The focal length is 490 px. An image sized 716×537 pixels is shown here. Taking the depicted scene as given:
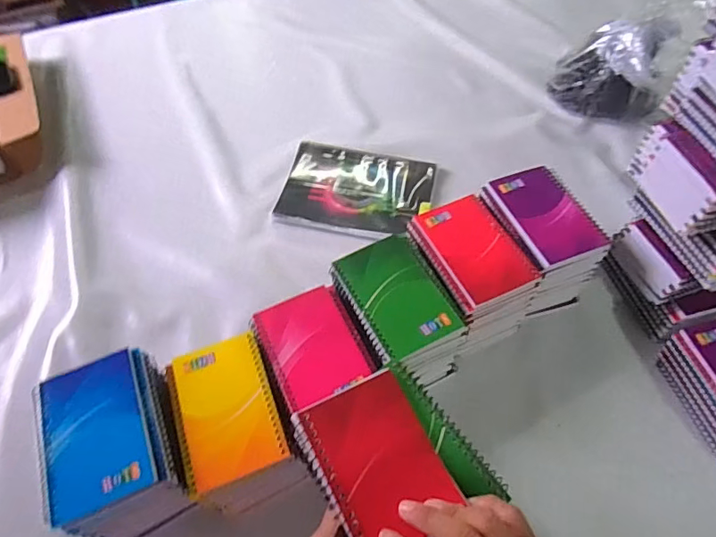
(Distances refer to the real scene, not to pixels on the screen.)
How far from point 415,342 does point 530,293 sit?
148 millimetres

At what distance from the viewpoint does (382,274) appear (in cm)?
50.7

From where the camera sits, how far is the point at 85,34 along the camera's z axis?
3.137ft

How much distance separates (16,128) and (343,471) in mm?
717

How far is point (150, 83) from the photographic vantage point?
0.876m

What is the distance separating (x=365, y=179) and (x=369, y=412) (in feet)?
1.451

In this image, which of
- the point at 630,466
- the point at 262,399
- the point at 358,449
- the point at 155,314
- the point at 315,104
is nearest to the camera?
the point at 358,449

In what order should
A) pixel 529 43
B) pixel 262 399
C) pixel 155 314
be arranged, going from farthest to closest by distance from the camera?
pixel 529 43 > pixel 155 314 > pixel 262 399

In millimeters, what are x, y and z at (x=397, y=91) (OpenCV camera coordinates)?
(68, -305, 853)

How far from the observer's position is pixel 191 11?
1000mm

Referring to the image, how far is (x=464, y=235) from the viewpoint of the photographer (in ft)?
1.775

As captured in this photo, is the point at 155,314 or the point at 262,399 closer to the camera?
the point at 262,399

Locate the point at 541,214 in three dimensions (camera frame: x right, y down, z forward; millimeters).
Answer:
(206, -60, 551)

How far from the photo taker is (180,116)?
32.41 inches

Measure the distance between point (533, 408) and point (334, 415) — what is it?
0.290 meters

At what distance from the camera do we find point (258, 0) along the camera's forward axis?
100.9 centimetres

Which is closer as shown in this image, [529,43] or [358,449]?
[358,449]

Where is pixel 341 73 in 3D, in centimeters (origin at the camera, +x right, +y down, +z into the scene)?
(-3.0, -34.8, 88.3)

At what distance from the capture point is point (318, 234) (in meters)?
0.679

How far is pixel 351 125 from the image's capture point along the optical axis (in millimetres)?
791

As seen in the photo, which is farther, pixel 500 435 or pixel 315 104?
pixel 315 104

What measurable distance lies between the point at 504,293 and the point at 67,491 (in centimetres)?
42.5

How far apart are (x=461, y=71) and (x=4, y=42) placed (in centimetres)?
78.7
